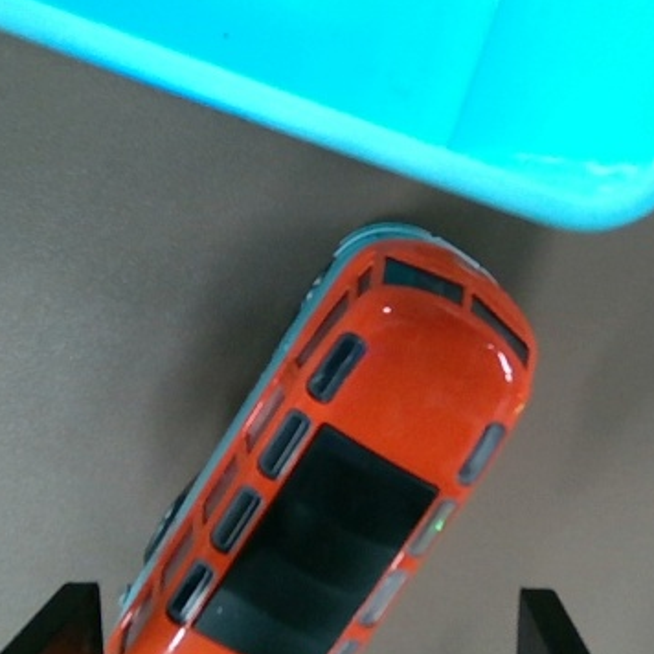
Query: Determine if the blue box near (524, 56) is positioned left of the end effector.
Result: No
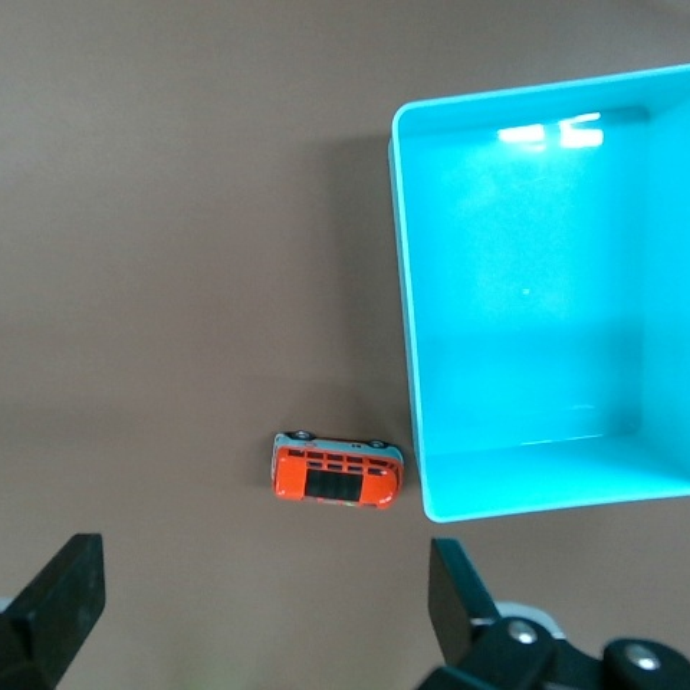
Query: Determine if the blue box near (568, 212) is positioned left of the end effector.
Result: No
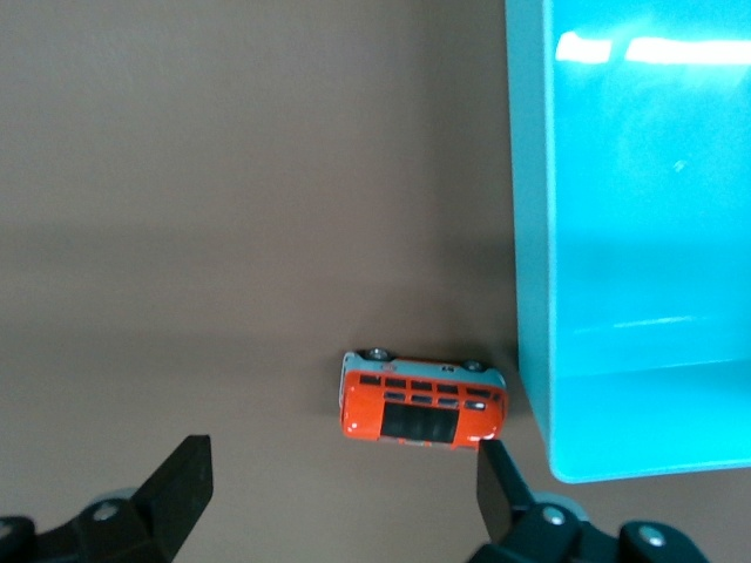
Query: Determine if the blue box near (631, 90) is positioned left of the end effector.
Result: No
